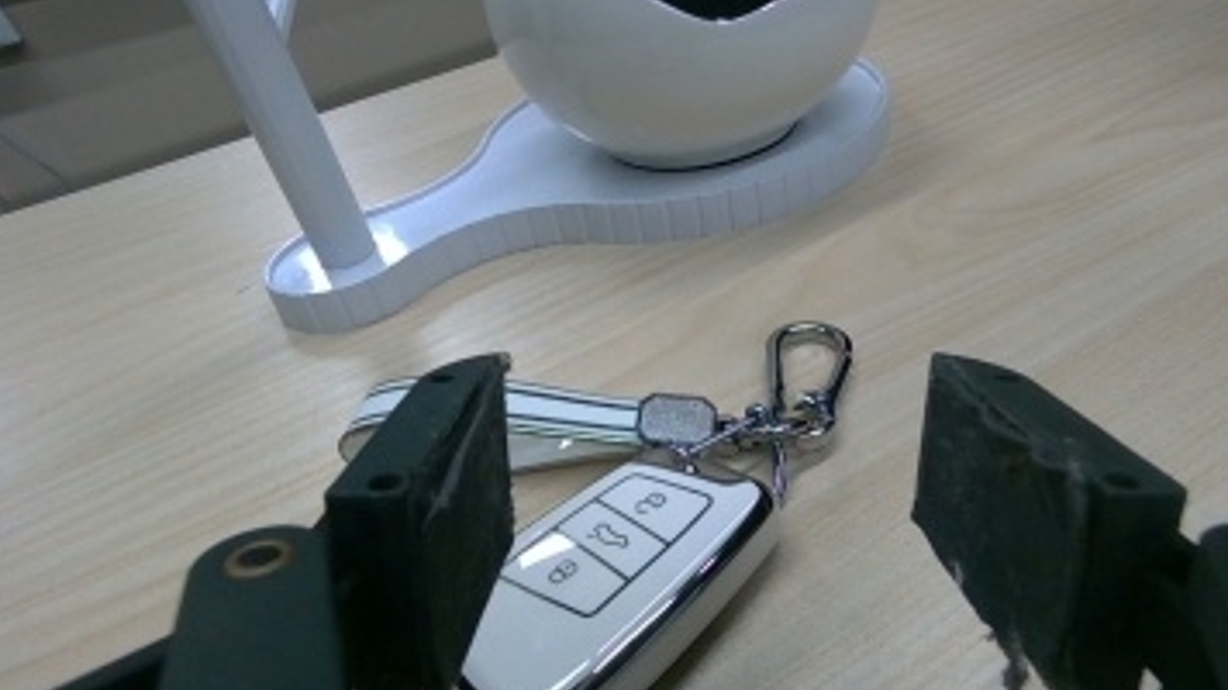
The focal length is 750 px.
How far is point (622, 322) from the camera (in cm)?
22.4
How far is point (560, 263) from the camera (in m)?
0.255
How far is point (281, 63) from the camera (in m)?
0.224
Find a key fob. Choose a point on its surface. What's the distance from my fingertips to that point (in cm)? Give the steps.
Where the fingertips would meet: at (719, 401), depth ≈ 11.4 cm
Key fob: at (632, 564), depth ≈ 13.6 cm
Forward = object depth - fingertip depth = 13.6 - 11.4 = 2.2 cm
Right of the fingertips ≈ -1.4 cm
Down from the fingertips ≈ 3.1 cm
Distance = sqrt(forward^2 + right^2 + down^2) = sqrt(2.2^2 + (-1.4)^2 + 3.1^2) = 4.1 cm
